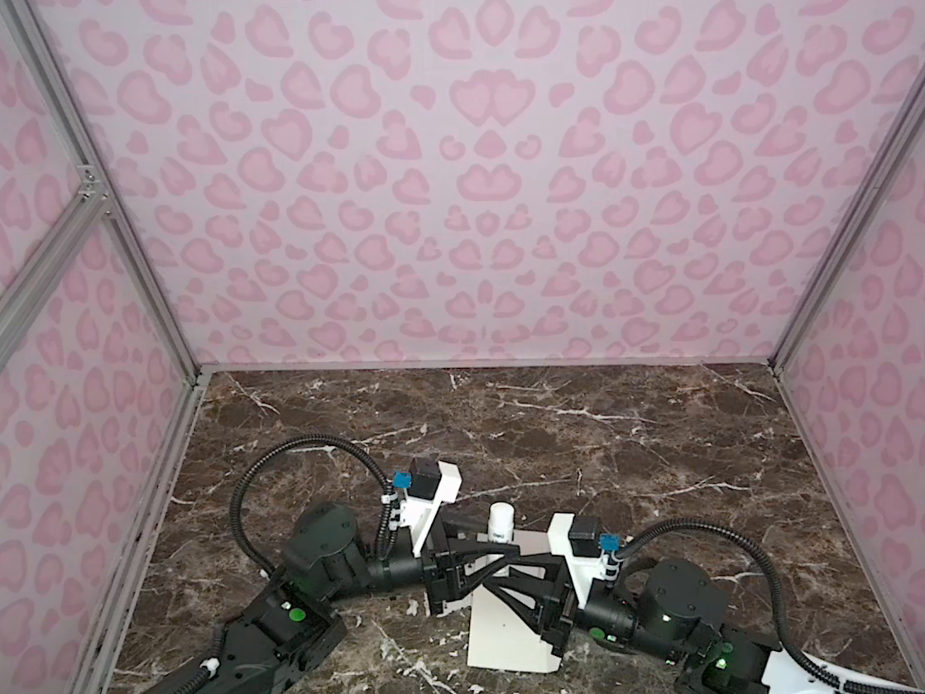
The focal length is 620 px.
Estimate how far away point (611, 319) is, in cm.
119.5
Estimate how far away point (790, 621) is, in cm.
89.3
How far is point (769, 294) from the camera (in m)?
1.15
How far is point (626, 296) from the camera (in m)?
1.16
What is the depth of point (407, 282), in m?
1.12
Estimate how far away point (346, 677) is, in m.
0.85
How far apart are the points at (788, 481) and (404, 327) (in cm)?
74.1
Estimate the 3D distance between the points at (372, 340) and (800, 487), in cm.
81.5
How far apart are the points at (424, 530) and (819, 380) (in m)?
0.92
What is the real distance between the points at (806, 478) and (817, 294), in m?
0.33
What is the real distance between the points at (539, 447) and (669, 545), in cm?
27.1
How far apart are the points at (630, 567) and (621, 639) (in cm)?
7.1
